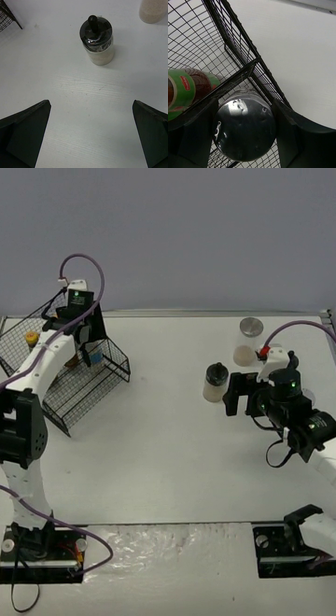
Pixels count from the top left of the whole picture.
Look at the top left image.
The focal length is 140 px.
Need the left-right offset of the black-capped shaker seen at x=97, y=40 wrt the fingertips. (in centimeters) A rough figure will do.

1 centimeter to the right

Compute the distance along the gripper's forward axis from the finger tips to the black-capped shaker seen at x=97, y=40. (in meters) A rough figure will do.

Roughly 0.14 meters

